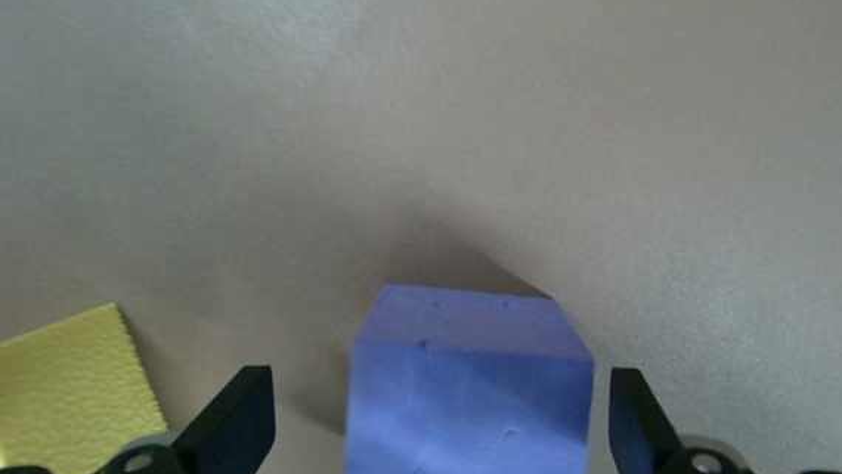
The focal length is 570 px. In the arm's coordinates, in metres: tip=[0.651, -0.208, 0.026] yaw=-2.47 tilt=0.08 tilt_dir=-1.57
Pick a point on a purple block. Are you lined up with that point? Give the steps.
Purple block: at (464, 417)
Spot straight below the gripper: (441, 404)
Gap right in the image ≈ 0.006 m
Gap up in the image ≈ 0.007 m (as if seen from straight overhead; perspective puts the point's pixel below the landing spot)
Image right, in the arm's axes = (cos(yaw), sin(yaw)) = (cos(-2.47), sin(-2.47)) = (-0.783, -0.622)
Image up, in the arm's axes = (-sin(yaw), cos(yaw)) = (0.622, -0.783)
Move = gap right · image right + gap up · image up = 0.006 · (-0.783, -0.622) + 0.007 · (0.622, -0.783) = (0.000, -0.009) m
Target = tip + move = (0.651, -0.208) + (0.000, -0.009) = (0.651, -0.217) m
Length of the move = √(0.000² + (-0.009)²) = 0.009 m
Lined up (within 0.02 m)? 0.009 < 0.02, so yes
